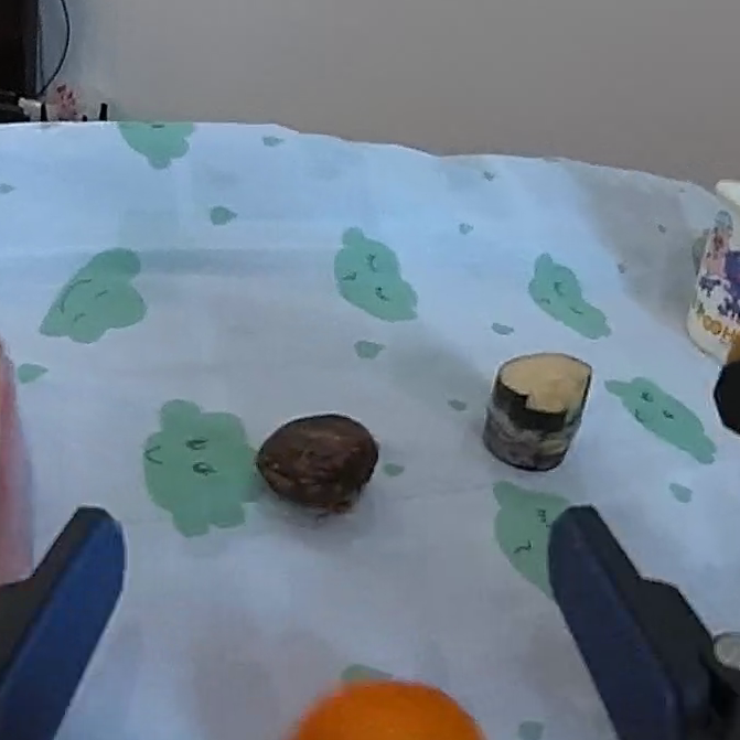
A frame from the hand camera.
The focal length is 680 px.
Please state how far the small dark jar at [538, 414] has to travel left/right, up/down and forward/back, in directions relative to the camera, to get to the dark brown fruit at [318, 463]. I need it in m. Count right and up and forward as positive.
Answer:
-0.081, -0.012, -0.030
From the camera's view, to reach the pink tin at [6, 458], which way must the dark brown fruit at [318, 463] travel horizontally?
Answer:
left
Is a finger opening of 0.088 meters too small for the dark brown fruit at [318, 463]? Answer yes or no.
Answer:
no
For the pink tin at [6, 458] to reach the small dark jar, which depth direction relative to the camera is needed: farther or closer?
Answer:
farther
